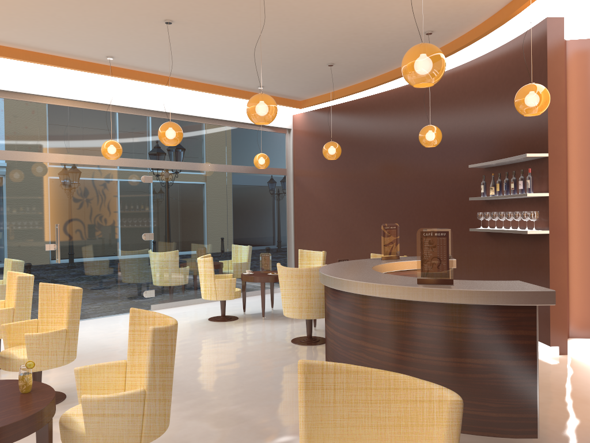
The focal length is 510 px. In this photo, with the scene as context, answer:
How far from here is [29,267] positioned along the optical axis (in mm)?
7661

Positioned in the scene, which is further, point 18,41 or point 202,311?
point 202,311

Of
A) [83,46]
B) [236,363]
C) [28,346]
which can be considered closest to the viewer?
[28,346]

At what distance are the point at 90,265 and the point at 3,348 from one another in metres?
2.04

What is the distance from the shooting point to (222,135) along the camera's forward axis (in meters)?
9.95

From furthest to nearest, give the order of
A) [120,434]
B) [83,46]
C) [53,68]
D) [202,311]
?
[202,311]
[53,68]
[83,46]
[120,434]

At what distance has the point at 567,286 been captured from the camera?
6.51 m

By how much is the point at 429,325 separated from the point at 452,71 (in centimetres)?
524

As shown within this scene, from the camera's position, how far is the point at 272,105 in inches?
187

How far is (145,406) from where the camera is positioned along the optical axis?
2.84 metres

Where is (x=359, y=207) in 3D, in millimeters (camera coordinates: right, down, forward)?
(1220, -255, 9615)

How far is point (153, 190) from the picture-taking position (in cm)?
899

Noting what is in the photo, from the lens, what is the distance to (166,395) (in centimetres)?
299

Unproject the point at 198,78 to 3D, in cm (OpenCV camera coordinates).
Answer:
(-166, -245, 877)

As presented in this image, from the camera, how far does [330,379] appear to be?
2.12 metres

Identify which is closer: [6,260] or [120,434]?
[120,434]

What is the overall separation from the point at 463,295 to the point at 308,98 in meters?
7.60

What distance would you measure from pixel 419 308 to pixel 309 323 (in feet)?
9.98

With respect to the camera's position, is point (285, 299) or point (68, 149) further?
point (68, 149)

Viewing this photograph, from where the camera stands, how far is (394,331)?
381 cm

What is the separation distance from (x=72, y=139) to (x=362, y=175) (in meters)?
5.02

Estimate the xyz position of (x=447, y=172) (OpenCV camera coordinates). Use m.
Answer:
(2.34, -0.75, 7.84)

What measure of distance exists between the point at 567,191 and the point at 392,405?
5.56m
